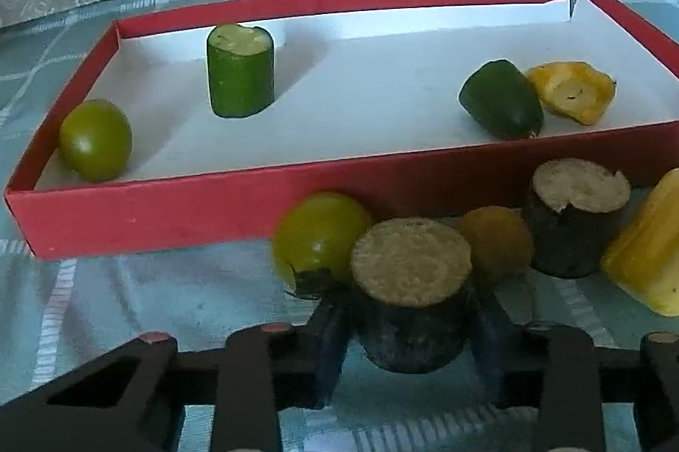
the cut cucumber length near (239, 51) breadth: 33 mm
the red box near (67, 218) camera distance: 173 mm
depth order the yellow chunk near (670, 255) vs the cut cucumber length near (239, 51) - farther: the cut cucumber length
